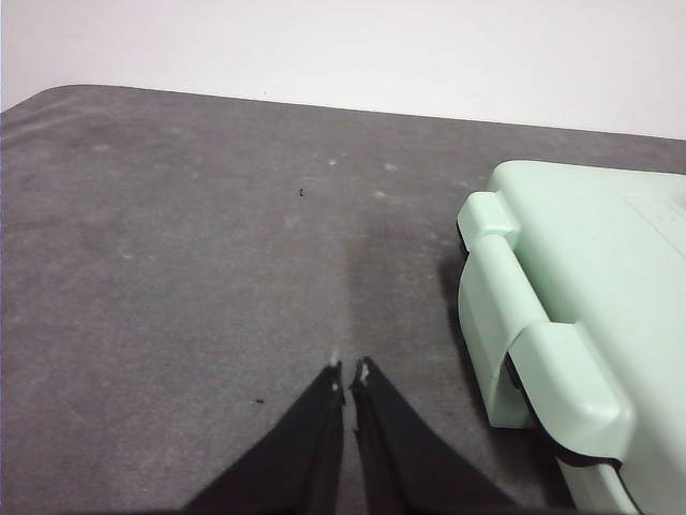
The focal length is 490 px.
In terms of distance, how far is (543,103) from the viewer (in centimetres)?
69.8

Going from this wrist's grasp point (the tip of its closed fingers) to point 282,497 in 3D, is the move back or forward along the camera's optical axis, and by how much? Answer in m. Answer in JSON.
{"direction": "back", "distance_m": 0.054}

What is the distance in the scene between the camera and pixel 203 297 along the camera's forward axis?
0.317 metres

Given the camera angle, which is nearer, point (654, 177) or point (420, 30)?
point (654, 177)

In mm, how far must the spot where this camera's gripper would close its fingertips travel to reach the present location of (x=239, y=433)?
138

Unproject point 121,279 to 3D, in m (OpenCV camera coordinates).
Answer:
(-0.152, 0.014, 0.323)

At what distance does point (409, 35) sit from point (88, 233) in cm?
47.7

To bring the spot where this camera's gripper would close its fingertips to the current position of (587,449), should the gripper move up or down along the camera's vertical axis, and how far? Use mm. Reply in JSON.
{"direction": "down", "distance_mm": 38}

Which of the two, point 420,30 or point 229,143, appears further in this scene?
point 420,30

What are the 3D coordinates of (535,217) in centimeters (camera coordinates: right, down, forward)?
(10.3, -2.3, 27.2)

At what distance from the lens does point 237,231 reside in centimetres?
38.9

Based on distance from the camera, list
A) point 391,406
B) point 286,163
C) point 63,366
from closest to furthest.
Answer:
point 391,406 → point 63,366 → point 286,163

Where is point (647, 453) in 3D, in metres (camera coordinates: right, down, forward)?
(0.098, 0.064, 0.161)

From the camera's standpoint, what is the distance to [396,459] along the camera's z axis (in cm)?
7.6

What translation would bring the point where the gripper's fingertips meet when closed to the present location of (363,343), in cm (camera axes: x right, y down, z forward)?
(0.7, 2.3, 17.4)

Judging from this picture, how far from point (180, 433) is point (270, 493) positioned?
0.607ft

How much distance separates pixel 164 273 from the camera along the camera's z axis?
33.5 centimetres

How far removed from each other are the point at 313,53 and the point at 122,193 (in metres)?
0.353

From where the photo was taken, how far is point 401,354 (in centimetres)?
29.2

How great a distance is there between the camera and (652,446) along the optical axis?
0.159 m

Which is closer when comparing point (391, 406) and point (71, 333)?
point (391, 406)

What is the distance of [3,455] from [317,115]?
535 millimetres

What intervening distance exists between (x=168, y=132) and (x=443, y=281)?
1.205 ft

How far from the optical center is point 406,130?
2.107ft

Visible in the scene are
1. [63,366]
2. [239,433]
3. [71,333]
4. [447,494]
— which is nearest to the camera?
[447,494]

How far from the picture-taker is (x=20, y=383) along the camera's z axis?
0.812 ft
